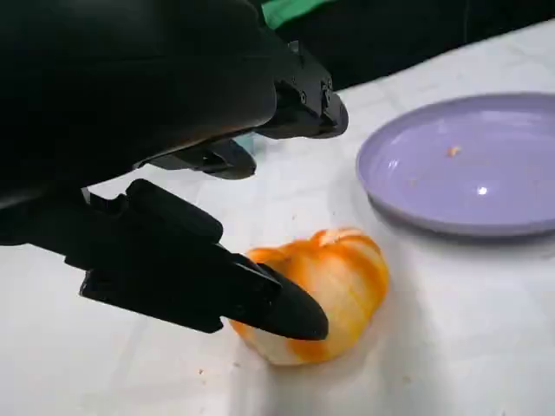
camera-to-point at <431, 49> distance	74.7 centimeters
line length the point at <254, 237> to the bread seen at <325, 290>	14.1 centimeters
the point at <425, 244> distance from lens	24.2 centimeters
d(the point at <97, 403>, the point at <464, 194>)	30.1 centimeters
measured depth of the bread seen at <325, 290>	17.8 centimeters
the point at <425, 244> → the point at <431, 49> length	67.2 centimeters
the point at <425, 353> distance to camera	18.2 centimeters
